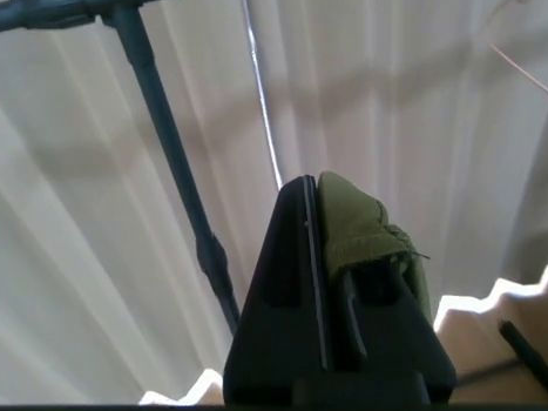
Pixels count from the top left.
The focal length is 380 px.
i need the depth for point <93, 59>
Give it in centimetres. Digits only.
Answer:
55.9
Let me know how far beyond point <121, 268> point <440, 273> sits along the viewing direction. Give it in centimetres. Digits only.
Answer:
23.3
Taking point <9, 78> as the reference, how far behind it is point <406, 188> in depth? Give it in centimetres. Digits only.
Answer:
30.2
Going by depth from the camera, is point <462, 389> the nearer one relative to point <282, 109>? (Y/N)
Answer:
N
